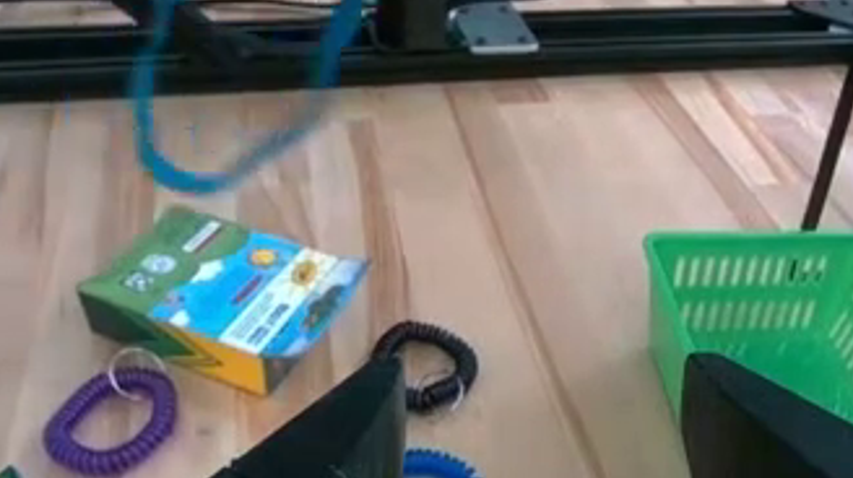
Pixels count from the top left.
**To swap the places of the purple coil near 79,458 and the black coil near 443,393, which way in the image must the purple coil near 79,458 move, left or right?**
right

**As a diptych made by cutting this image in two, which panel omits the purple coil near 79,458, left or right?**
right

